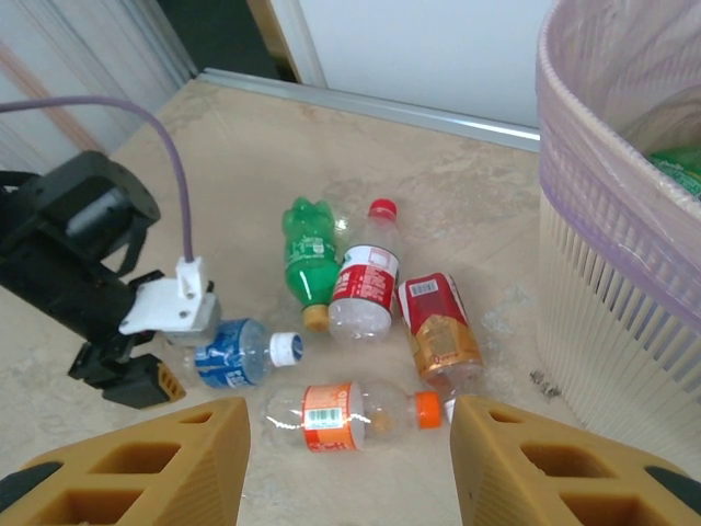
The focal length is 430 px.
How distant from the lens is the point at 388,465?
37.9cm

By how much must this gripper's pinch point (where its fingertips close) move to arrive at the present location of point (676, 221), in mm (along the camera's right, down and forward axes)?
(99, -46, 36)

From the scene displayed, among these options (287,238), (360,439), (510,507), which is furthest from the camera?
(287,238)

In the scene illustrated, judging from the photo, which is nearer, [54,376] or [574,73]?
[574,73]

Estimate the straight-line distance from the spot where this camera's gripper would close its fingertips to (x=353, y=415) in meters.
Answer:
0.280

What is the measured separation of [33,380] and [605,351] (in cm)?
62.7

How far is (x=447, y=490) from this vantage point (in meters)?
0.358

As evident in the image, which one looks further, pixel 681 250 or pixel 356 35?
pixel 356 35

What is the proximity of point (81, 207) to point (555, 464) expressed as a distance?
1.078 feet

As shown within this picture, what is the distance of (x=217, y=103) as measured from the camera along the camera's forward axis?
0.783m

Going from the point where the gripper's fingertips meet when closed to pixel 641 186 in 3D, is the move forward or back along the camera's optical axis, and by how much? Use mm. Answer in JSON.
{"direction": "forward", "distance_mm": 42}

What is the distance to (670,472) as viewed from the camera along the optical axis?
0.202 ft

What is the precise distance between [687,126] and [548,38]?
0.174 metres

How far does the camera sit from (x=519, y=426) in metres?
0.076

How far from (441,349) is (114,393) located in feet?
0.944

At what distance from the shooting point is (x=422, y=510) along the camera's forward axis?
355 mm

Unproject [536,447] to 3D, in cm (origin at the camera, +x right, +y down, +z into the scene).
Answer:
(3.1, 3.1, 7.0)

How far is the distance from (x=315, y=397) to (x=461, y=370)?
0.127 m

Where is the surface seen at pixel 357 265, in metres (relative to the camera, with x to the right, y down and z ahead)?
(0.010, 0.005, 0.424)

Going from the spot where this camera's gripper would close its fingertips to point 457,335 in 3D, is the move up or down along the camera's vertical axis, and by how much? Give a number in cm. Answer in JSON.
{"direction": "down", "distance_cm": 3.1}

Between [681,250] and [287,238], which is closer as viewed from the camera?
[681,250]

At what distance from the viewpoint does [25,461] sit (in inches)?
18.89

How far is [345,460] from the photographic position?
39.2 cm

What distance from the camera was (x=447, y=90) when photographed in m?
0.662

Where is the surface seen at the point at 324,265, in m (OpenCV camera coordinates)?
(-0.024, 0.006, 0.456)

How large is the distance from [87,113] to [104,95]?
47 millimetres

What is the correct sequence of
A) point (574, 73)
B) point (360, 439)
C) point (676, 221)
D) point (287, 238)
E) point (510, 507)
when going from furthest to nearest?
point (287, 238)
point (360, 439)
point (574, 73)
point (676, 221)
point (510, 507)
